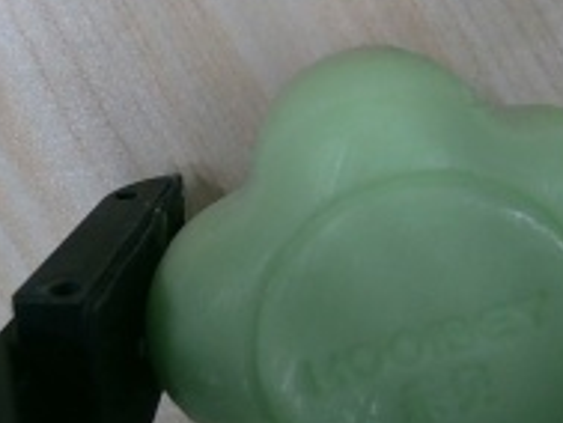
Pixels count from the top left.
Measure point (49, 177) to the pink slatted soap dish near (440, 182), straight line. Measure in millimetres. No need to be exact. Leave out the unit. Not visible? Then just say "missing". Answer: missing
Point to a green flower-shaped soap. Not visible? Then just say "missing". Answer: (412, 320)
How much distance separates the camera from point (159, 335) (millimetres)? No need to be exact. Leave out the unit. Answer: 74
